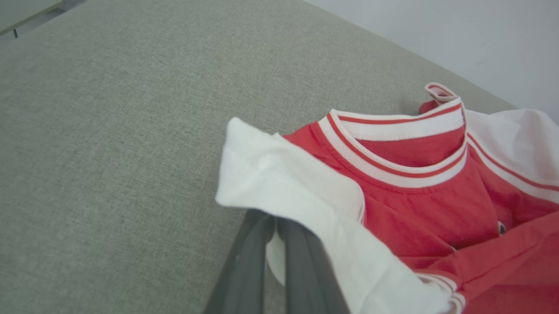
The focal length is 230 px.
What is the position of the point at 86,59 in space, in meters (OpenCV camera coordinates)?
(-0.151, -0.076, 0.163)

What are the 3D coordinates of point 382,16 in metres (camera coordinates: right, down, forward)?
(0.219, -0.299, 0.464)

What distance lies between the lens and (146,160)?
13.6 cm

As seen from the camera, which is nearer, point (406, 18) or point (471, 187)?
point (471, 187)

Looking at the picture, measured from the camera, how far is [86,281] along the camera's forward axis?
0.109 m

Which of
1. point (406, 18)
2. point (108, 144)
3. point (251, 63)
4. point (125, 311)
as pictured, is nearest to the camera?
point (125, 311)

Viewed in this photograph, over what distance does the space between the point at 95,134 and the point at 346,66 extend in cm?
22.8

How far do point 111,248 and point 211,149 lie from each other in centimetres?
7.7

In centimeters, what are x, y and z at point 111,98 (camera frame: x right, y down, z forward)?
(-11.8, -4.1, 15.0)

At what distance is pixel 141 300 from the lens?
0.112 metres

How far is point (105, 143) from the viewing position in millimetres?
135

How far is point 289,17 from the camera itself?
0.874ft

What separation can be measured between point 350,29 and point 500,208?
0.264 metres

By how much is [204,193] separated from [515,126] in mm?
278

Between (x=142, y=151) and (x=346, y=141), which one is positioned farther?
(x=346, y=141)

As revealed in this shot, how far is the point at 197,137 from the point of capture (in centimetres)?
15.0

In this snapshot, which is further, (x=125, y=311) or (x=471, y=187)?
(x=471, y=187)

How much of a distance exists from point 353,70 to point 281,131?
0.414 ft

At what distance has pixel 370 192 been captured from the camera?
15.6cm

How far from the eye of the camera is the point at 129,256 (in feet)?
0.382

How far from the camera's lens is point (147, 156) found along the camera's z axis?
0.137m

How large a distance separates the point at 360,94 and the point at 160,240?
20.1 cm

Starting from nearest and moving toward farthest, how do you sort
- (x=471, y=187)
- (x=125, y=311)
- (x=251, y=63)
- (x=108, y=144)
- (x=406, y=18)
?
(x=125, y=311) < (x=108, y=144) < (x=471, y=187) < (x=251, y=63) < (x=406, y=18)
